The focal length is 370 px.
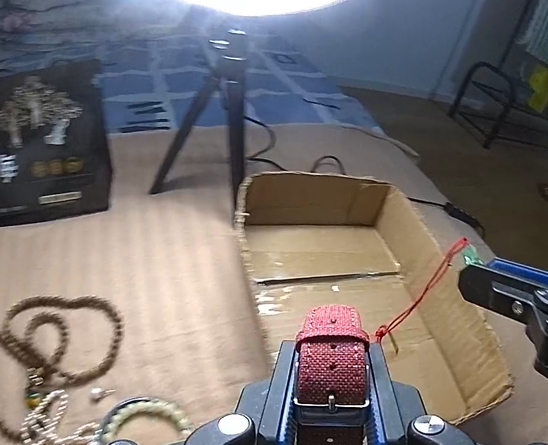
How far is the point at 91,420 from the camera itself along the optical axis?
0.216 m

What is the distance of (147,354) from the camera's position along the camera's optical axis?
266 mm

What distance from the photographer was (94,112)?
1.080 feet

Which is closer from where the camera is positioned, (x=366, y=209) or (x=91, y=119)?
(x=91, y=119)

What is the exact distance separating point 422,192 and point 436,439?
49.9 cm

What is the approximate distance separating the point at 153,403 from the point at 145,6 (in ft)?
3.268

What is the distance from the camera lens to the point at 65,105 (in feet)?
1.031

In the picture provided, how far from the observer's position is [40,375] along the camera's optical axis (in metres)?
0.228

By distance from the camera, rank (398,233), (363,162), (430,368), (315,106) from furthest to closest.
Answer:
(315,106), (363,162), (398,233), (430,368)

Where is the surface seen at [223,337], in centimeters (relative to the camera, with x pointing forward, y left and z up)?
(28.9, 4.3, -9.1)

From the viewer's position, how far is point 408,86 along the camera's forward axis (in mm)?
1938

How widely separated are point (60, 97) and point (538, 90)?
2.218 metres

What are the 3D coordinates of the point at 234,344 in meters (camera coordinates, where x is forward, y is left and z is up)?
(0.286, 0.033, -0.097)

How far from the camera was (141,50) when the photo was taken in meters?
0.850

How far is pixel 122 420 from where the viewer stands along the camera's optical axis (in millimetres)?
222

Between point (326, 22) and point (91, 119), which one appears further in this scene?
point (326, 22)

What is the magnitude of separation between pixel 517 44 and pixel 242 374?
6.350ft

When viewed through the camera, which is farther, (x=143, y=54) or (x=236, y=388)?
(x=143, y=54)

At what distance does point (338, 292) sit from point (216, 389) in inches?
5.73

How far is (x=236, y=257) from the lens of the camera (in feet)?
1.183

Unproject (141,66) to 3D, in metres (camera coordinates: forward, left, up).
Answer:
(0.763, 0.310, 0.358)

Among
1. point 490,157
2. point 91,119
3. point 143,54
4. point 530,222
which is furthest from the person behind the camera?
point 490,157

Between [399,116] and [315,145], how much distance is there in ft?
4.274
